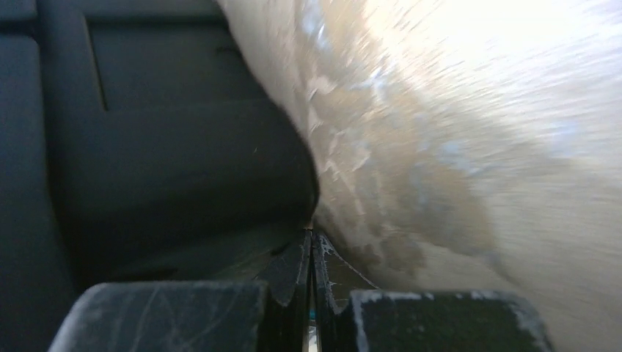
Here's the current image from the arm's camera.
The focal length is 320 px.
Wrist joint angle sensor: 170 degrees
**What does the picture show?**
A blurry close-up of a dark, smooth object next to a pale, blotchy surface, with dark gripper fingers at the bottom edge.

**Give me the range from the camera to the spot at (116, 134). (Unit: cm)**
12.1

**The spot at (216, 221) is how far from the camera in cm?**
12.2

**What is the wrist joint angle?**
The wrist joint angle is 170 degrees.

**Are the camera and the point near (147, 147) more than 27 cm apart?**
no

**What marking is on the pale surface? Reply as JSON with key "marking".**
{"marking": "blotchy patches"}

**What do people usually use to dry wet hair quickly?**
A hair dryer

